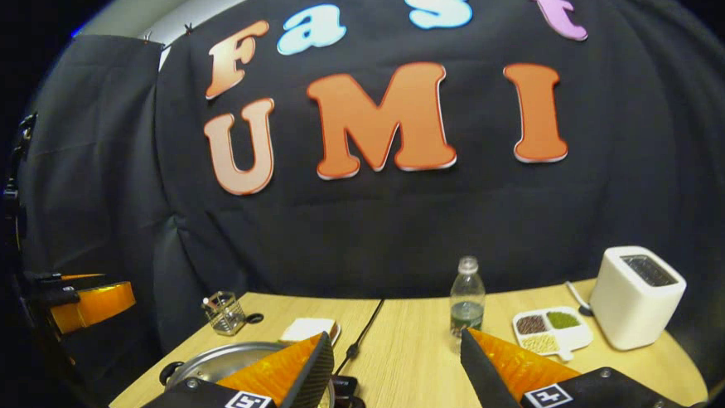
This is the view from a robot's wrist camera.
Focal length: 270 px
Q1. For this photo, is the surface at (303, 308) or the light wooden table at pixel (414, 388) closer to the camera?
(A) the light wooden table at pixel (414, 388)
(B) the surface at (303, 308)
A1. A

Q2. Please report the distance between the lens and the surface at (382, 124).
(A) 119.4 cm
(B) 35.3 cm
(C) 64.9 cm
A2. C

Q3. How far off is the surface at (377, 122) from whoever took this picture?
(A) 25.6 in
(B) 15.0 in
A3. A

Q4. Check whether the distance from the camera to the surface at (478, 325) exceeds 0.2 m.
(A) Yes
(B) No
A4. A

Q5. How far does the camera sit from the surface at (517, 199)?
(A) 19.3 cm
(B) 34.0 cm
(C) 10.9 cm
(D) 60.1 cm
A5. D

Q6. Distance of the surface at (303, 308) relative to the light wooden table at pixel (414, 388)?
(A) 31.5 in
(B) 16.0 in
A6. B

